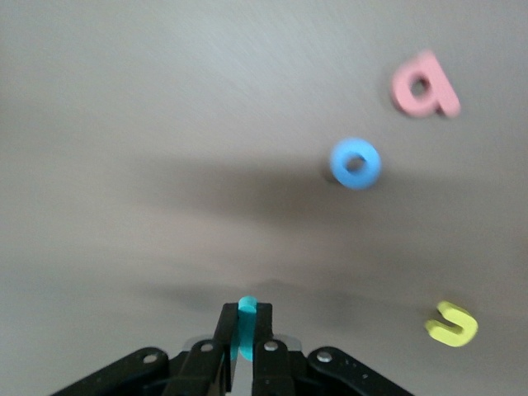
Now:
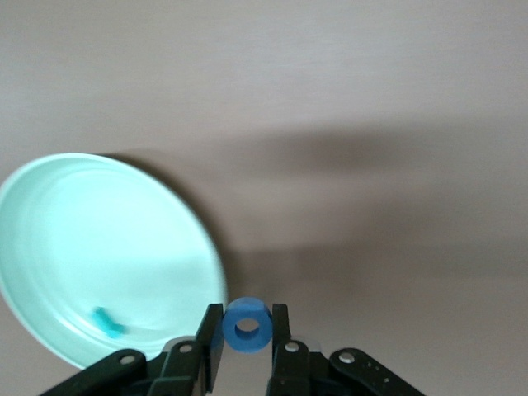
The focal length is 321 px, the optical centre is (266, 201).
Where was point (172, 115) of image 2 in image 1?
out of view
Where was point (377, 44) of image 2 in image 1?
out of view
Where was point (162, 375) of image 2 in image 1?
on the gripper
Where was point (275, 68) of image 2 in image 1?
out of view
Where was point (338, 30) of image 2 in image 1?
out of view
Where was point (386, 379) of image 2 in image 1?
on the gripper
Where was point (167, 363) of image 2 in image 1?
on the gripper
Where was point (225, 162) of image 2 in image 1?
out of view
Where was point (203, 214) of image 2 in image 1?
out of view
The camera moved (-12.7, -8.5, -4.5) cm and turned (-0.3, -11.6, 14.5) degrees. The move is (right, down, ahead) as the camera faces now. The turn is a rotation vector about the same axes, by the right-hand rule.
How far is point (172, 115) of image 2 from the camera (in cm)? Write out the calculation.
In image 1: out of view, so can't triangulate
Depth ≈ 22.3 cm
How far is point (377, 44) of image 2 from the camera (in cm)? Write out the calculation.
In image 1: out of view, so can't triangulate
Depth ≈ 18.8 cm
